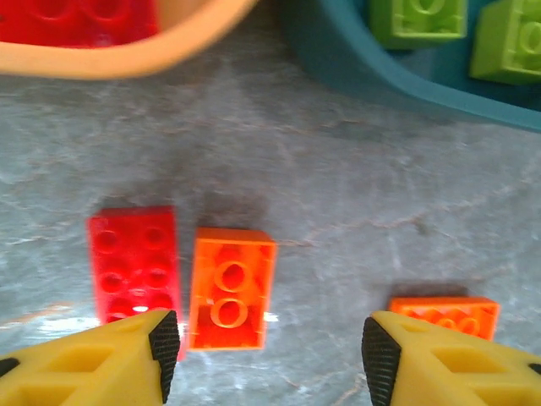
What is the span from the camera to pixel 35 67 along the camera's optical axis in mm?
70

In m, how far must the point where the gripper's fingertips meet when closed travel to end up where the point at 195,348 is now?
0.057

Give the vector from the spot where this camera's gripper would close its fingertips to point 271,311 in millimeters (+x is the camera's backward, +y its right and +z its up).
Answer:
(-73, 2, -19)

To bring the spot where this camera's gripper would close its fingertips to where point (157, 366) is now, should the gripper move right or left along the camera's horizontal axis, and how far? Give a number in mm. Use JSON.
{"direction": "left", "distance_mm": 27}

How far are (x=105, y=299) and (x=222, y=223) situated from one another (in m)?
0.057

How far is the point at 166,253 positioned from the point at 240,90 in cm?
7.6

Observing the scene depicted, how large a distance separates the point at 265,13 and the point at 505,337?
0.774 feet

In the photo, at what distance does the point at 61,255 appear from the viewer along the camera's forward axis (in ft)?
0.453

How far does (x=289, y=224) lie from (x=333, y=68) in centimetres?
7.4

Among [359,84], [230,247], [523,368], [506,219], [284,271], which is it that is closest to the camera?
[523,368]

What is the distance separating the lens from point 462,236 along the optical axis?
188mm

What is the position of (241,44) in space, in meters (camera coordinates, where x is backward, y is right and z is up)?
(-0.142, -0.011, 0.068)

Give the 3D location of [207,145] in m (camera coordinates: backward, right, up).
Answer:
(-0.145, -0.026, 0.026)

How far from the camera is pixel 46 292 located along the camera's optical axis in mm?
139

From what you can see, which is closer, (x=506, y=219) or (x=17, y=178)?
(x=17, y=178)

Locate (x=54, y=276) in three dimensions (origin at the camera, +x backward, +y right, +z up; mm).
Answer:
(-139, -89, -30)

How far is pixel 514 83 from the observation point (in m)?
0.162

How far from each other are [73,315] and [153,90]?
10.3 centimetres

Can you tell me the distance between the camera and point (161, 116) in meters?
0.139

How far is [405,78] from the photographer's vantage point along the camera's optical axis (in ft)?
0.296

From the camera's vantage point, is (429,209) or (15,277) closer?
(15,277)

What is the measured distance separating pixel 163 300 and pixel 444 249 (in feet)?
0.498

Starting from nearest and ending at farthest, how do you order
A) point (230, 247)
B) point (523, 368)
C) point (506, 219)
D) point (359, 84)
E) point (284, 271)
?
point (523, 368) < point (359, 84) < point (230, 247) < point (284, 271) < point (506, 219)

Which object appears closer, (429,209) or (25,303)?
(25,303)

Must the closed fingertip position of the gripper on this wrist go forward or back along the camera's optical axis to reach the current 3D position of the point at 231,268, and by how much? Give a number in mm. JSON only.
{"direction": "forward", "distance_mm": 43}

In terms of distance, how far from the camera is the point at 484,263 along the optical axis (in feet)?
0.641

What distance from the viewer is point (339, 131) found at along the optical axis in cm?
15.9
